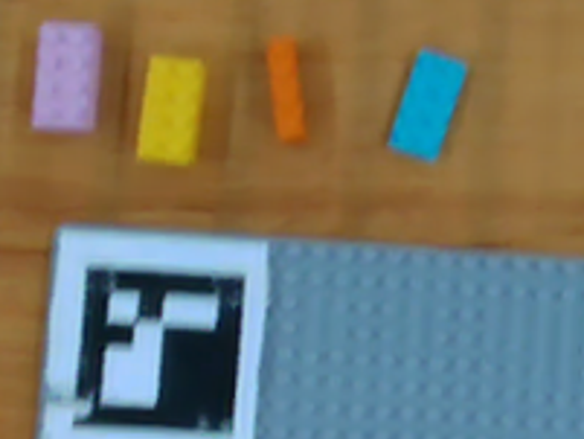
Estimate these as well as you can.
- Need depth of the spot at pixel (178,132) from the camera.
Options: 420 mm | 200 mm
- 420 mm
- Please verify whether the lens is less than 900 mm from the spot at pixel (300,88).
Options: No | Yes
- Yes
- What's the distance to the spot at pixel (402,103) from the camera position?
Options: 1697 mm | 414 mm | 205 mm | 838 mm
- 414 mm
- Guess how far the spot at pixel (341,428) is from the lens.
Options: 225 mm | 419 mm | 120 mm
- 419 mm
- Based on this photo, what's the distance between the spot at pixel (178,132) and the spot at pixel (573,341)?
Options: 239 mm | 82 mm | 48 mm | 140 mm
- 140 mm
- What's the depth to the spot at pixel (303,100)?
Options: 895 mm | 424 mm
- 424 mm
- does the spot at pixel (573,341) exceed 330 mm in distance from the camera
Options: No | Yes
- Yes
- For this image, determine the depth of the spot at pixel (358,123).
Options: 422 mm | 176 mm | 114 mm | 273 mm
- 422 mm
